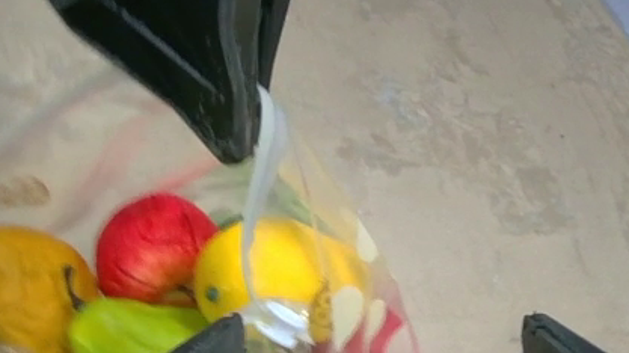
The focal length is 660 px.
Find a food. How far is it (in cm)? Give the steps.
Pixel: (5, 275)
Edge pixels: (0, 341), (45, 233)
Size in pixels = √((45 − 0)² + (341 − 233)²) = 117 px
True size ≈ 5.4 cm
Depth = focal length × true size / size in pixels = 660 × 5.4 / 117 = 30.5 cm
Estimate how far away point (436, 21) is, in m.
0.705
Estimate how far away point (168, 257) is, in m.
0.309
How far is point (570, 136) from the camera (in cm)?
66.3
